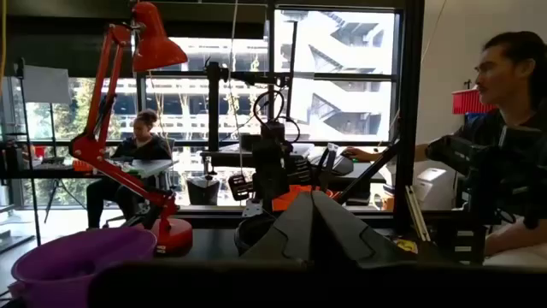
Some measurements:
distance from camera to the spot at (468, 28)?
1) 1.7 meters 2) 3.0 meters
2
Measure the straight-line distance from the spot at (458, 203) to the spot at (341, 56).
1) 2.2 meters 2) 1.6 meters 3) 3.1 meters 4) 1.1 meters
1
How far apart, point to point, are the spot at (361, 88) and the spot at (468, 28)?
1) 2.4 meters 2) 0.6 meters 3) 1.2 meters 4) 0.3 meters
3
